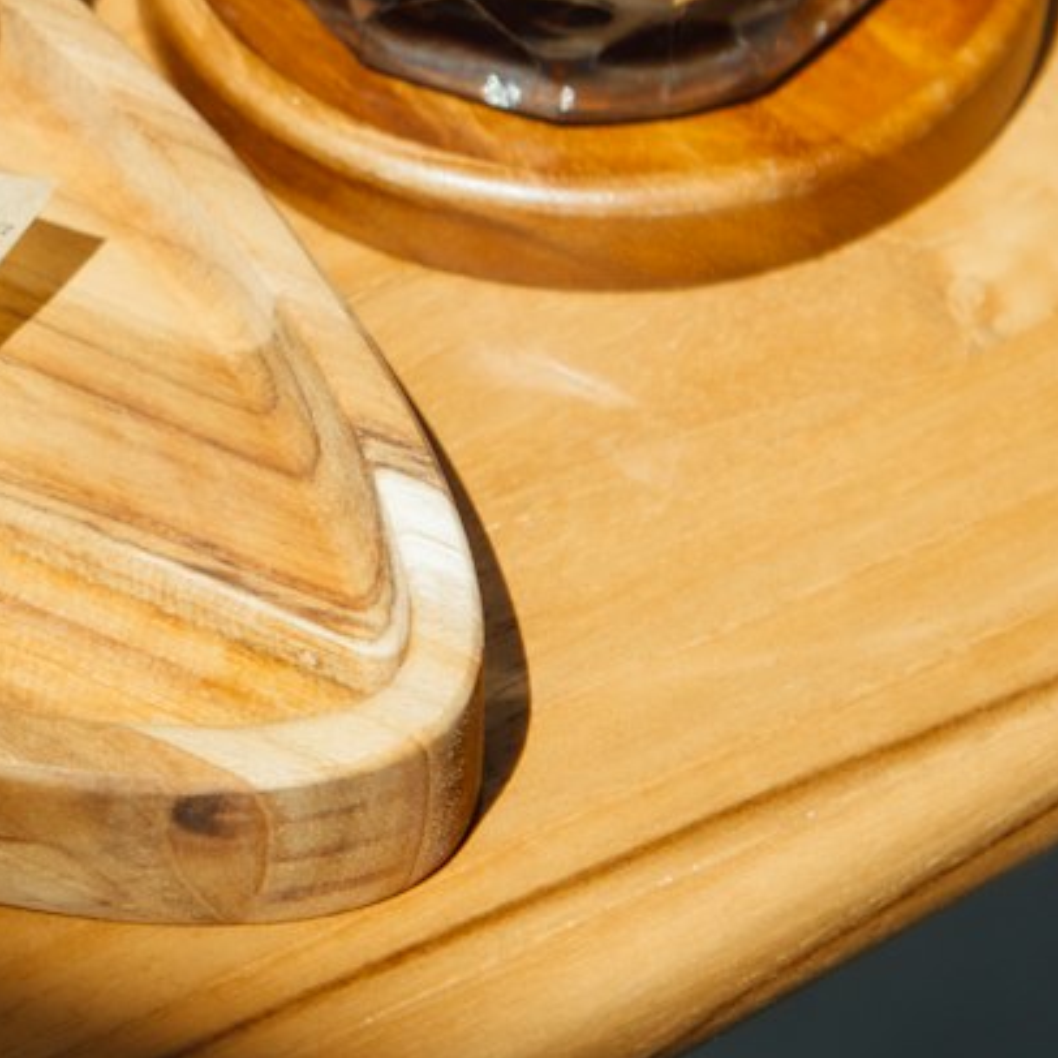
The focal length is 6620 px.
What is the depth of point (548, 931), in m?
0.58
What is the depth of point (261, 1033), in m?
0.57
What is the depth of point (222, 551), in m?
0.60
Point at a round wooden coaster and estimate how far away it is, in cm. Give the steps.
Location: (642, 160)
Endpoints: (173, 66), (1025, 82)
Apparent size = sqrt((1025 - 173)^2 + (82 - 66)^2) = 852 px
Physical size: about 8.3 cm
Distance from the camera = focal length * physical size / apparent size = 6620 * 8.3 / 852 = 64.5 cm
